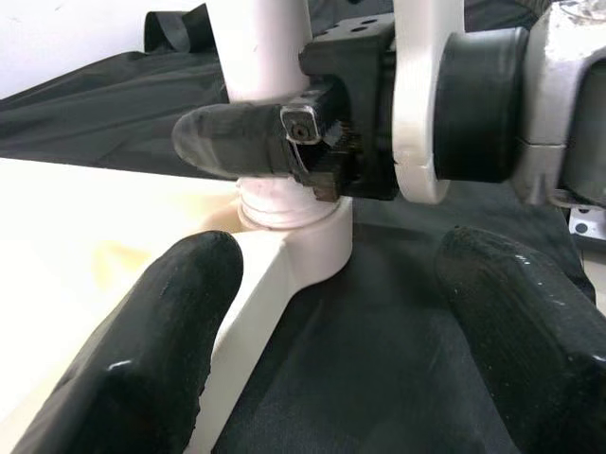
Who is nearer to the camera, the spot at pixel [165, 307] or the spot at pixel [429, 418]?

The spot at pixel [165, 307].

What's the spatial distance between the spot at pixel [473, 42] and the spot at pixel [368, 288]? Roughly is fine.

11 centimeters.

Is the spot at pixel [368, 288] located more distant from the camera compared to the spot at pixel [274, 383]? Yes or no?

Yes.

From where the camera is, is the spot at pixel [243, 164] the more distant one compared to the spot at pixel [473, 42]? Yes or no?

Yes.

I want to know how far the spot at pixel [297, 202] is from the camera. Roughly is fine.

16 centimeters.

